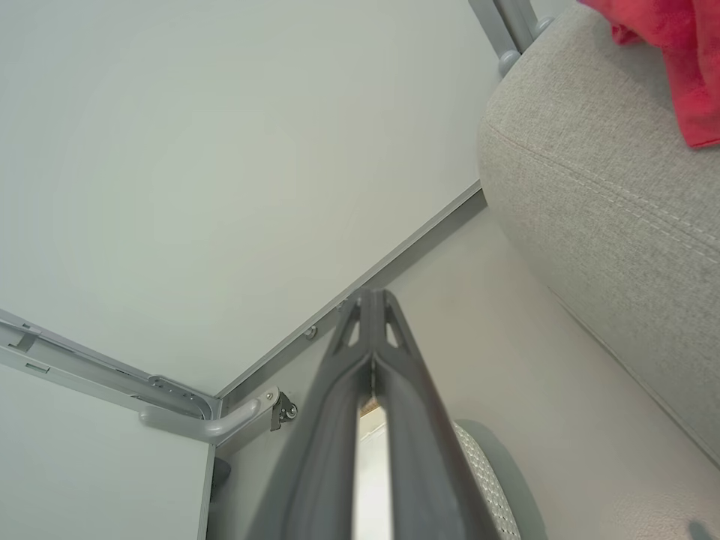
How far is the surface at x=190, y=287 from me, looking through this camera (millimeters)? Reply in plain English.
Roughly 710mm.
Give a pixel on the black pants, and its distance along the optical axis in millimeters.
I don't see any black pants in this image.
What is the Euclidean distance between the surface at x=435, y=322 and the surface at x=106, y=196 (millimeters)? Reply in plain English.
I get 590mm.
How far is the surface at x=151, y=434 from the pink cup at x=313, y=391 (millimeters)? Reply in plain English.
I don't see the pink cup anywhere in the frame.
